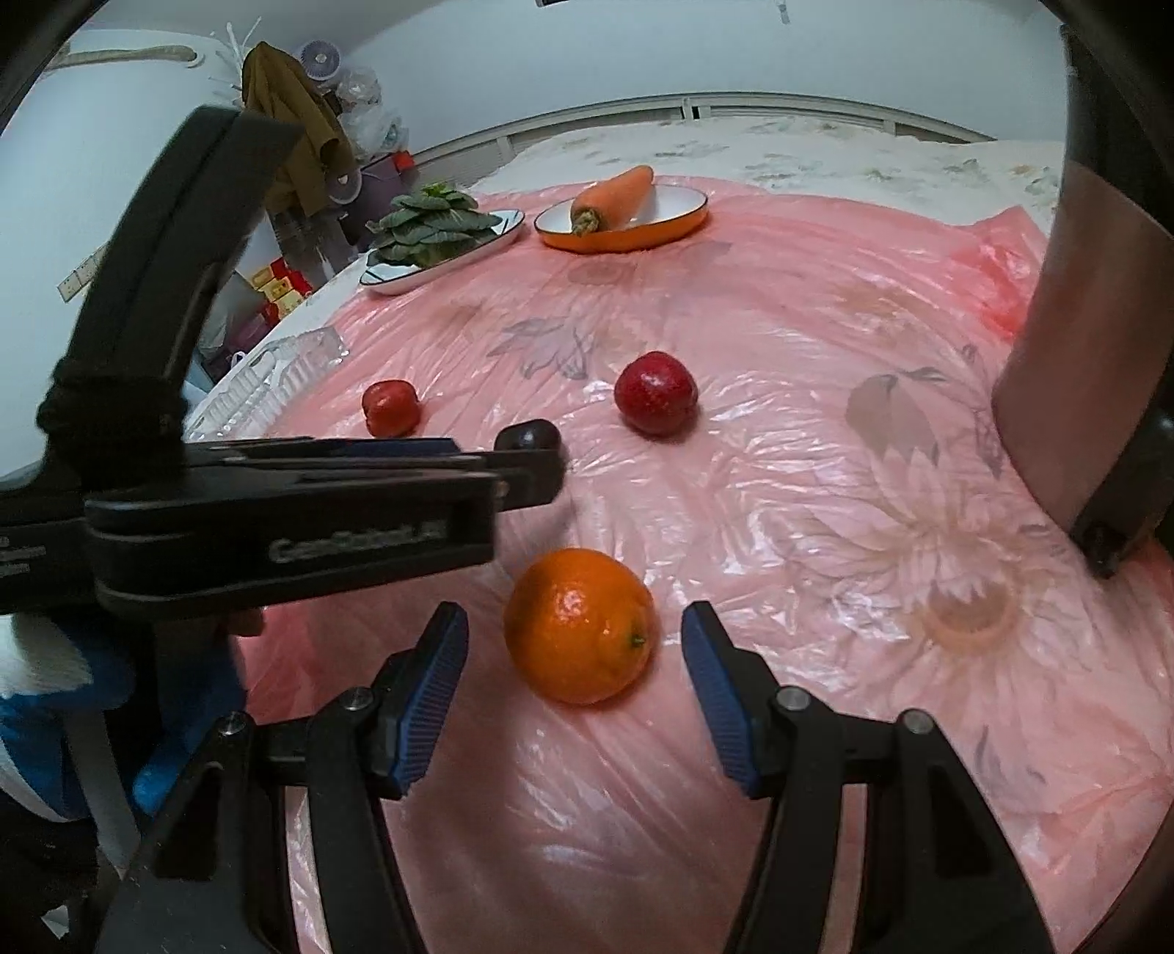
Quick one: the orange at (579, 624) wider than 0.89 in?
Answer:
yes
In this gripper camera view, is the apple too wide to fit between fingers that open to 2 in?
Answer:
no
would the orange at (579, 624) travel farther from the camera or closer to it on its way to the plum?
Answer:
farther
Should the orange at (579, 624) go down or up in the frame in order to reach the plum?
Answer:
up
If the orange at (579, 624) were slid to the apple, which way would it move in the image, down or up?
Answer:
up
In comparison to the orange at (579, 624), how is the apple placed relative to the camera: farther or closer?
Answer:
farther
